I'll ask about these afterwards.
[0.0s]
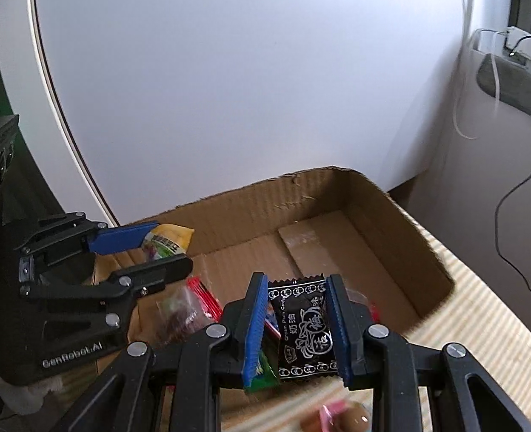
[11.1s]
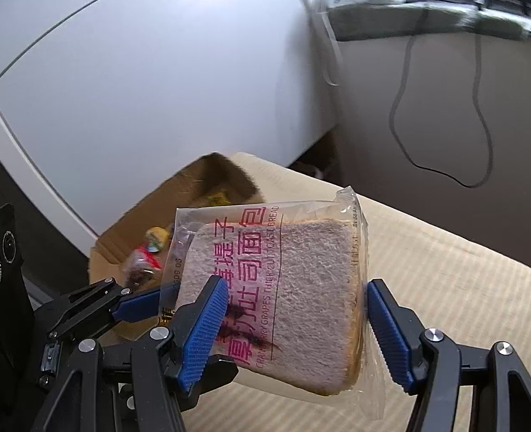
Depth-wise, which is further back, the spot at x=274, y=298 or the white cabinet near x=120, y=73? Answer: The white cabinet near x=120, y=73.
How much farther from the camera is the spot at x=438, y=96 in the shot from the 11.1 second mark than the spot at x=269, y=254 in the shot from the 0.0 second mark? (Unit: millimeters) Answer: 119 mm.
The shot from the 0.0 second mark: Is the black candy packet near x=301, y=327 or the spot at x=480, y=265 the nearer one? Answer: The black candy packet near x=301, y=327.
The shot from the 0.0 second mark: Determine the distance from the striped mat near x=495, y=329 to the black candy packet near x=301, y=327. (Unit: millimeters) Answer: 219 mm.
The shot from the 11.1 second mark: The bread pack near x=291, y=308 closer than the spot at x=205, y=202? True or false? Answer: True.
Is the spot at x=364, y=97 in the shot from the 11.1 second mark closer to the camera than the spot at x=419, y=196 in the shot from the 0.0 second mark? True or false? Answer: True.
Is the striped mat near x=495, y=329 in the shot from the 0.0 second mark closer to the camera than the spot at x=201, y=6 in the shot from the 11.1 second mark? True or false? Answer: True.
